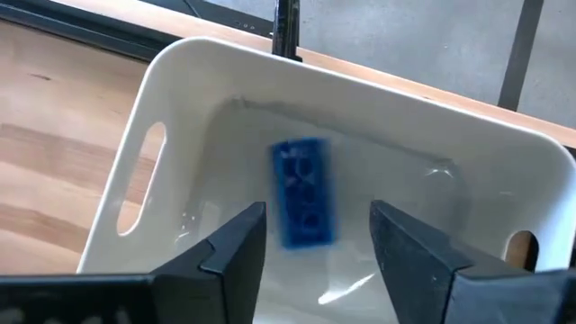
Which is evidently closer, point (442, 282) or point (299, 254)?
point (442, 282)

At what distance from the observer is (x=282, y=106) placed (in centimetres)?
18.5

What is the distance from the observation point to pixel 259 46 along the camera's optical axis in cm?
21.0

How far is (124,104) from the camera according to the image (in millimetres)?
209

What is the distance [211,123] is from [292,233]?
0.304 ft

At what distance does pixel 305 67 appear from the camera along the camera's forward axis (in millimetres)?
123

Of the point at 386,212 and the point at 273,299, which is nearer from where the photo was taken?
the point at 386,212

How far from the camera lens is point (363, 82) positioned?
0.124 metres

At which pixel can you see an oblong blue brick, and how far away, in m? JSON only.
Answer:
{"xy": [302, 191], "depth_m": 0.195}

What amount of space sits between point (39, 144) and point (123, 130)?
0.061 metres

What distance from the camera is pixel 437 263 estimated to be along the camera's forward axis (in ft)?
0.207

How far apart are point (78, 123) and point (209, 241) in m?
0.195

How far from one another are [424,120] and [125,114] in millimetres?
197

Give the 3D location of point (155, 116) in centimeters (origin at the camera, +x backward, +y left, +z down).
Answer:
(-14.0, 6.7, -2.3)

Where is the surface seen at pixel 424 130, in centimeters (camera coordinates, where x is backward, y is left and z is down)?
(-16.0, -7.2, -1.8)

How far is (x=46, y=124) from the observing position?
0.679ft

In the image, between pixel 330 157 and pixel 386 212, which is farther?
pixel 330 157

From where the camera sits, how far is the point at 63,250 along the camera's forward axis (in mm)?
201
